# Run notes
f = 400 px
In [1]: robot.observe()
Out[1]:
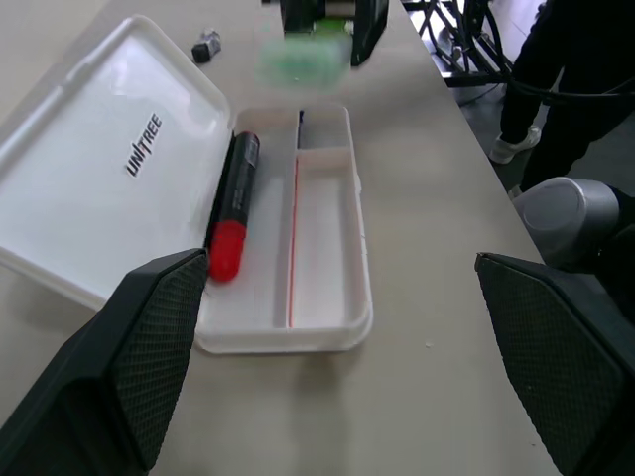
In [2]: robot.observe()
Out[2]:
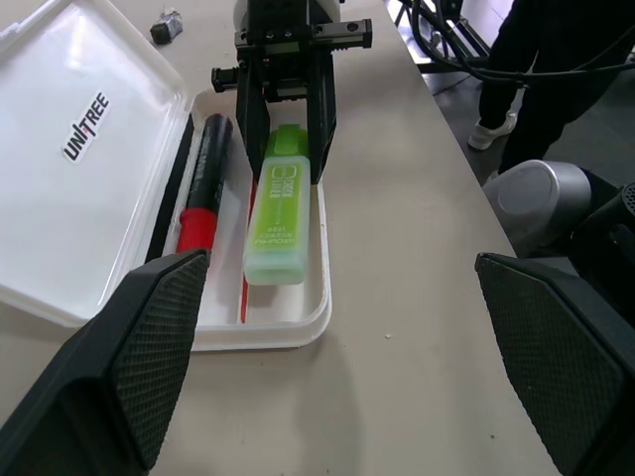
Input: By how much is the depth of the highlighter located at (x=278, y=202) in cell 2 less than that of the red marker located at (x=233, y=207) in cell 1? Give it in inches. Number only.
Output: 1.4
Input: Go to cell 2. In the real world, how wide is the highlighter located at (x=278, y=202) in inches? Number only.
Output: 1.0
